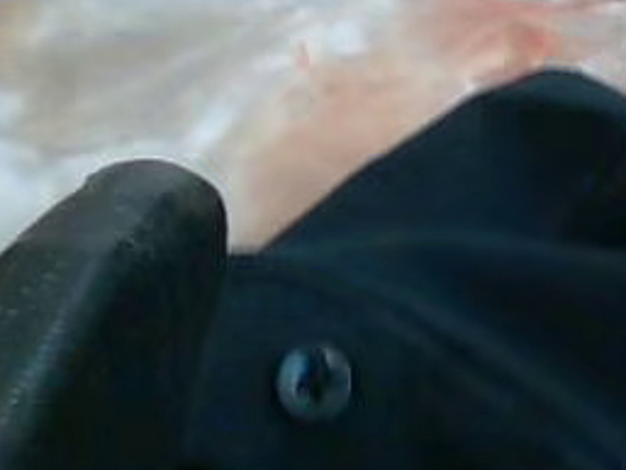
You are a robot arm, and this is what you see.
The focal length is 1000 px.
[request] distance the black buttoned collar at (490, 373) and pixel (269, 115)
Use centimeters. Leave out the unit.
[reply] 20.1
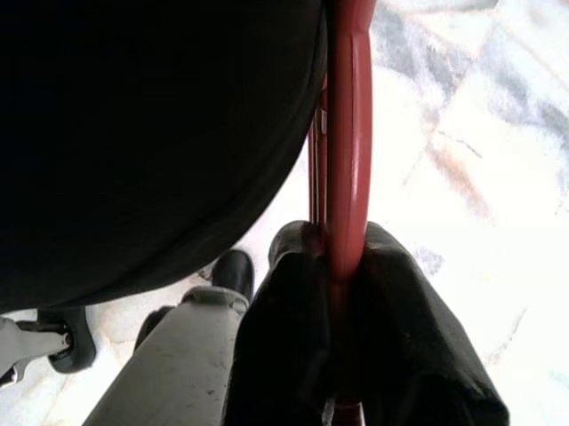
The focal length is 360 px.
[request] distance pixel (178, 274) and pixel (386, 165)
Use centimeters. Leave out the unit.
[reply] 55.0
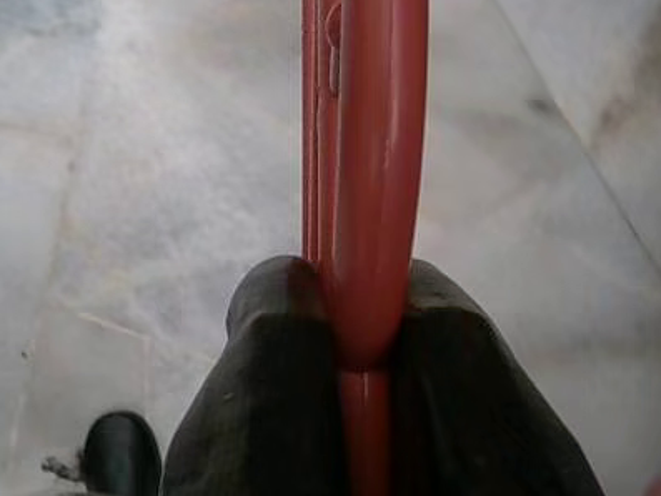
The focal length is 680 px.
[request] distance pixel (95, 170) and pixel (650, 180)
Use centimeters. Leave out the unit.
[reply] 58.2
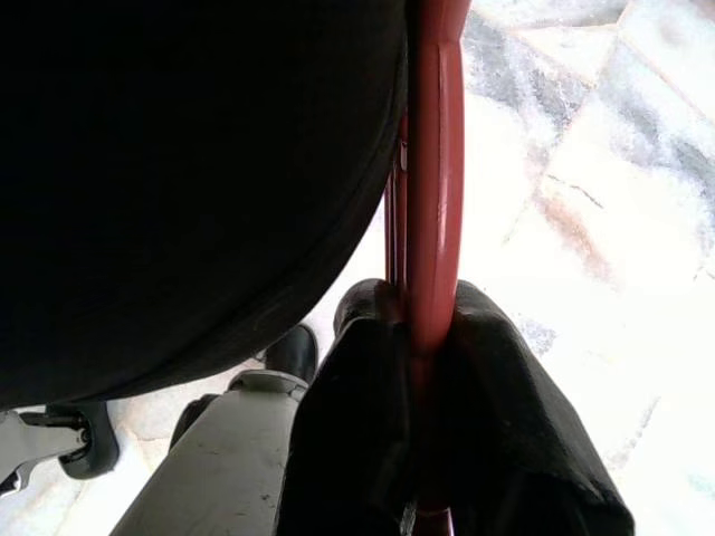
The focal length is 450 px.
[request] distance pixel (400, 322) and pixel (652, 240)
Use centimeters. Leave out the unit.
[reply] 74.8
